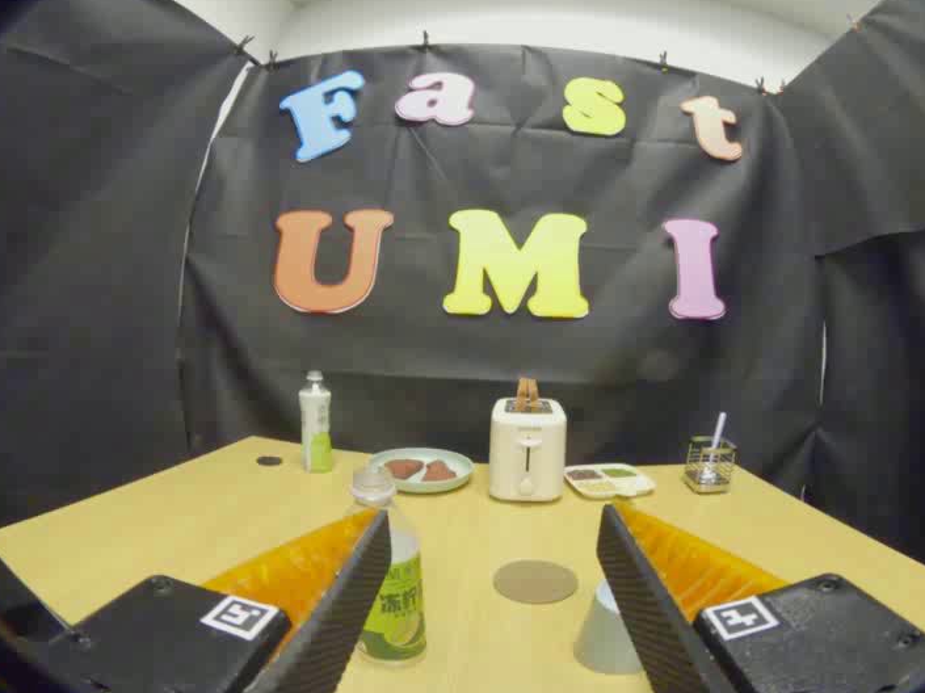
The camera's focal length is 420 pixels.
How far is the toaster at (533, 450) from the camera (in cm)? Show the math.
Physical span ≈ 11.8 cm
Opposite edges: (490, 448), (565, 452)
Span in the image = √((565 − 490)² + (452 − 448)²) = 75 px
Depth = focal length × physical span / span in the image = 420 × 11.8 / 75 = 66.1 cm
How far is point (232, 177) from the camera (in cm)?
88.4
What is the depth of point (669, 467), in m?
0.823
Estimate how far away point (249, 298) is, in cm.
89.9
